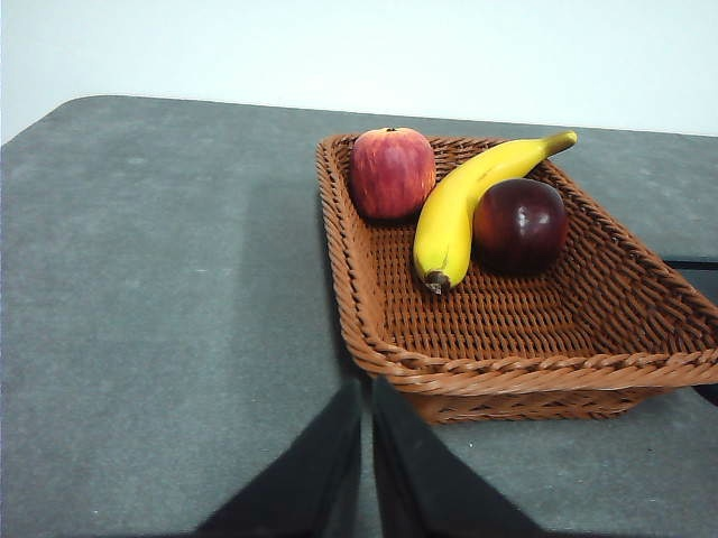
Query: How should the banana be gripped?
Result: Grip it gently around the middle so it doesn't bruise.
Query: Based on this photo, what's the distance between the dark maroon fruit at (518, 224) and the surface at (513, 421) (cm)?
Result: About 13.0 cm.
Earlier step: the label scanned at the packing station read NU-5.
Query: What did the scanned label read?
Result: The scanned label read NU-5.
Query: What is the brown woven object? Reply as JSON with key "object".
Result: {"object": "basket"}
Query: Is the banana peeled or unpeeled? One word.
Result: Unpeeled
